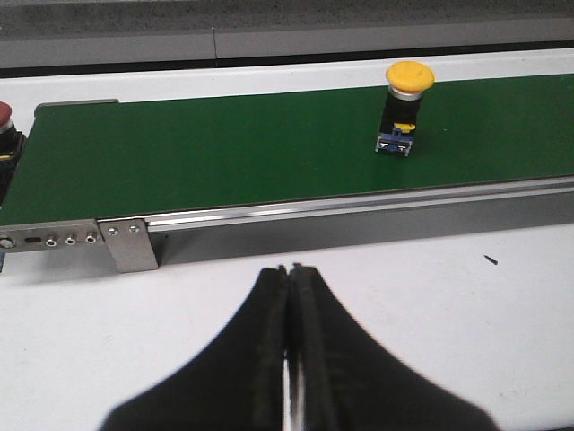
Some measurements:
1. Tell me which of the spot at (289, 32) and the spot at (153, 271) sits nearer to the lens.
A: the spot at (289, 32)
B: the spot at (153, 271)
B: the spot at (153, 271)
2. Find the distance between the spot at (38, 175) and the camera.
A: 14.3 inches
B: 24.4 inches
A: 14.3 inches
3. I'd like the distance from the camera to the spot at (322, 109).
A: 17.1 inches
B: 10.9 inches
C: 26.7 inches
A: 17.1 inches
4. Say the depth of the spot at (166, 17).
A: 15.1 inches
B: 21.4 inches
B: 21.4 inches
5. Give an estimate of the distance between the spot at (289, 350) and the spot at (355, 203).
A: 10.4 inches
B: 7.1 inches
A: 10.4 inches
